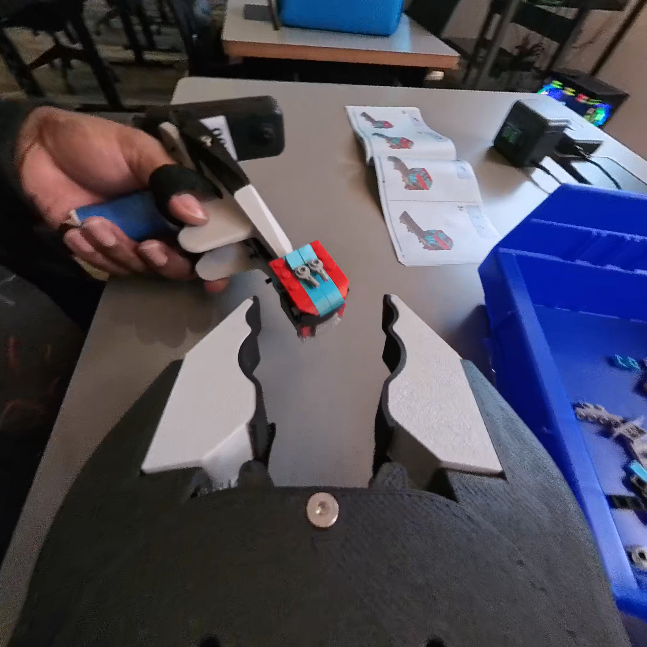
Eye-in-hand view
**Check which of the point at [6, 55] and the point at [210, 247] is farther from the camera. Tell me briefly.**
That would be the point at [6, 55].

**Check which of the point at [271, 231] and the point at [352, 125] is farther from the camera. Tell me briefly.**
That would be the point at [352, 125].

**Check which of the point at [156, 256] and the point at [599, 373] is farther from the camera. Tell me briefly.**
That would be the point at [599, 373].

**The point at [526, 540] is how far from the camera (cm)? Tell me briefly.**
The point at [526, 540] sits about 5.1 centimeters away.

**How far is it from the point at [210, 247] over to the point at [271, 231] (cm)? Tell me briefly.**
Straight line: 4.1 centimeters.

